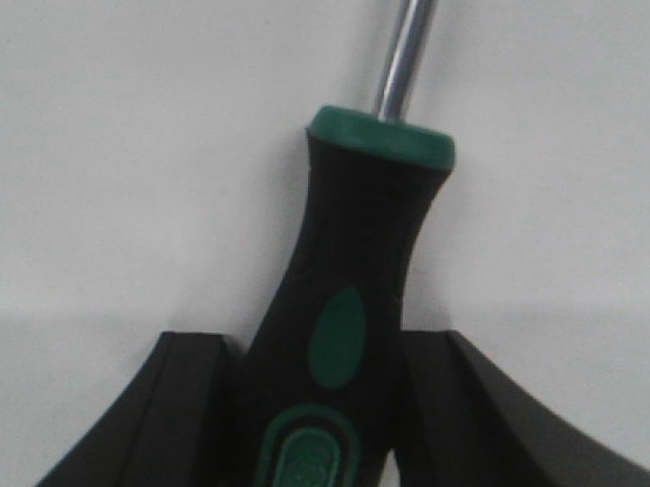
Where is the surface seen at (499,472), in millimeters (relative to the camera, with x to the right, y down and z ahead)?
(23, 31, 80)

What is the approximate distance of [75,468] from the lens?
7.3cm

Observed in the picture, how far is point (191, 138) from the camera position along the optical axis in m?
0.111

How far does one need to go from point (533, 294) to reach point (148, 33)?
0.091m

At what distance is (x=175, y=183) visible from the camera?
4.46 inches

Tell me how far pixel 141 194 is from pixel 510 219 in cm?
7.4

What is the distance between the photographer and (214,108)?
0.109m

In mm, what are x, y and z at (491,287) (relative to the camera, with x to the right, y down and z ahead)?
(34, 9, 121)

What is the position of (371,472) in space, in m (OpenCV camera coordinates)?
(0.008, 0.039, 0.102)

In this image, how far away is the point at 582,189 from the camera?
0.385 ft

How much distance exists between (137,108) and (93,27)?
1.6cm

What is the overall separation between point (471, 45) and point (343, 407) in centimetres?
7.0

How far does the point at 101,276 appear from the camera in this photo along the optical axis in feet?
0.378

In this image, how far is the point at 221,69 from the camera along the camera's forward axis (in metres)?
0.107

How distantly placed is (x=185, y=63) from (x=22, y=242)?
0.155 ft

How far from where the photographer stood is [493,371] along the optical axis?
97 millimetres

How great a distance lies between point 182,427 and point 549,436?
5.0cm

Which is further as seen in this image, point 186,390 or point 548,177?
point 548,177

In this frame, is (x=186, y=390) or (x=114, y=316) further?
(x=114, y=316)

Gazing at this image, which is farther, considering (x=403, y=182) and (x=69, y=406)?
(x=69, y=406)

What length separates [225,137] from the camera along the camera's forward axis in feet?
0.362
